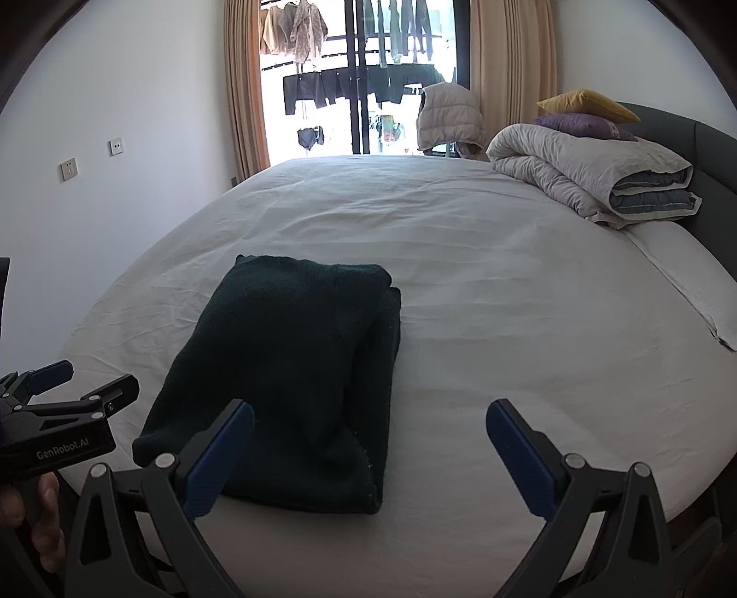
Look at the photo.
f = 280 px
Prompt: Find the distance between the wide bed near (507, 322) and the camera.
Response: 34 cm

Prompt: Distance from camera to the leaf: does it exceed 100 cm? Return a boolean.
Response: no leaf visible

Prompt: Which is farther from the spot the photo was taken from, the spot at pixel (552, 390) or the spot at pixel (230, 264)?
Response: the spot at pixel (230, 264)

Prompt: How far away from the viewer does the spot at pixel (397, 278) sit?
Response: 42 cm

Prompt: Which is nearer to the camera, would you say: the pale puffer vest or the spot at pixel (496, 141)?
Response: the spot at pixel (496, 141)

